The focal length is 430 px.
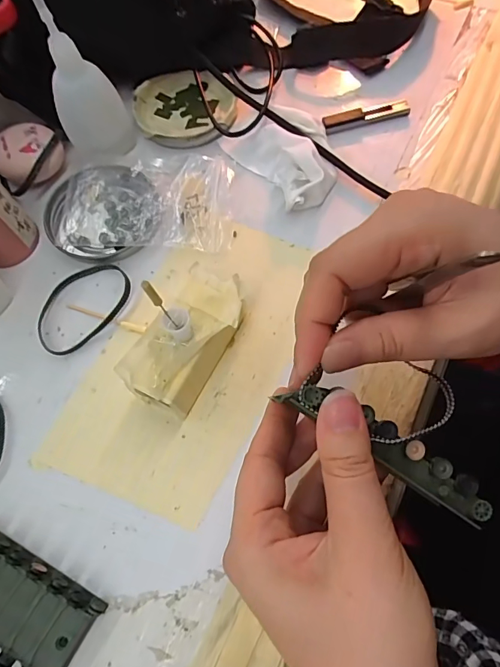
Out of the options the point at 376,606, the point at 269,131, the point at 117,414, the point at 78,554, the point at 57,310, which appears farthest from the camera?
the point at 269,131

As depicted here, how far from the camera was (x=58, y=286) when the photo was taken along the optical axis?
12.06 inches

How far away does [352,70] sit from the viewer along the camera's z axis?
362mm

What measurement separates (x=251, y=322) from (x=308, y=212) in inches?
3.73

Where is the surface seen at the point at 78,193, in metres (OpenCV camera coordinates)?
(-0.122, -0.098, 0.329)

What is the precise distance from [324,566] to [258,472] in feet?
0.152

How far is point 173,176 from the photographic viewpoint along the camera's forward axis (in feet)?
1.059

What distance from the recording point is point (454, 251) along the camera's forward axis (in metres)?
0.153

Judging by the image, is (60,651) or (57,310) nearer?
(60,651)

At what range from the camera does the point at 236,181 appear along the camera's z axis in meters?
0.324

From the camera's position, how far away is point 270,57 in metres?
0.362

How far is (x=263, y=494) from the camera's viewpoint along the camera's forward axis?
0.168m

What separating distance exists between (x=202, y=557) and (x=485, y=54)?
1.406 ft

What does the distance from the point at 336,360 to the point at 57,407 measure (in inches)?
7.38

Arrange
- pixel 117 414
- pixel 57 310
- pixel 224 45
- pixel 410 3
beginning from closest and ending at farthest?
pixel 117 414 → pixel 57 310 → pixel 224 45 → pixel 410 3

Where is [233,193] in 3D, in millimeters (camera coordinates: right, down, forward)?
(-11, -99, 320)

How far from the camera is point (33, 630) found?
0.680 ft

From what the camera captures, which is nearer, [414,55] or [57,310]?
[57,310]

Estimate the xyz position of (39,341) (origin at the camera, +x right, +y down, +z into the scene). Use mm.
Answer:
(-134, 7, 289)

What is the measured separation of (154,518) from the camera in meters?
0.235

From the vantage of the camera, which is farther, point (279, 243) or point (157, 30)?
point (157, 30)

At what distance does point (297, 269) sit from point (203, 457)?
0.137 meters

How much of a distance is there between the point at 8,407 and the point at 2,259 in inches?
4.26
